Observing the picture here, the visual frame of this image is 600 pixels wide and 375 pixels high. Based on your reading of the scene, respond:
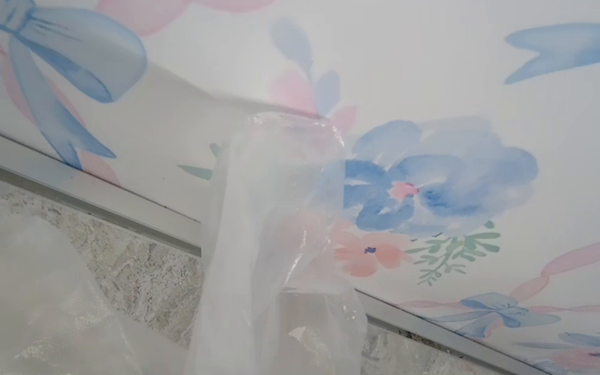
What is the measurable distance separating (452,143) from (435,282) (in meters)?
0.230

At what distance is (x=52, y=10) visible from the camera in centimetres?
18.4

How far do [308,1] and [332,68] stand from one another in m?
0.039

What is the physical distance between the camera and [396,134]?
25.7 centimetres

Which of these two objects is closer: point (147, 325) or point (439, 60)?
point (439, 60)

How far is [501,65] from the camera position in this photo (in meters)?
0.214

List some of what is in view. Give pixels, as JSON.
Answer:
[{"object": "bag", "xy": [265, 266]}]

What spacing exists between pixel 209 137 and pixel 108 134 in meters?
0.072

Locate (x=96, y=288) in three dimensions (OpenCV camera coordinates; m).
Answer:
(-0.130, 0.060, 0.237)

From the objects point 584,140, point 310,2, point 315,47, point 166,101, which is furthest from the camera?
point 584,140

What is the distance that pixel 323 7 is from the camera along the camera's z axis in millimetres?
185

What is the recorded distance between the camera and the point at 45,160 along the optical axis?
0.259m

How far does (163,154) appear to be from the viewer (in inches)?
10.93

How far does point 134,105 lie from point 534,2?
207 mm

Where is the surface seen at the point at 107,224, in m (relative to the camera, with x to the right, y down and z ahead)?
(-0.140, 0.025, 0.273)

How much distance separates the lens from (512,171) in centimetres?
28.6

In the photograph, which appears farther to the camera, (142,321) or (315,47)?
(142,321)

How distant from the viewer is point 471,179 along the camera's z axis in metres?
0.296
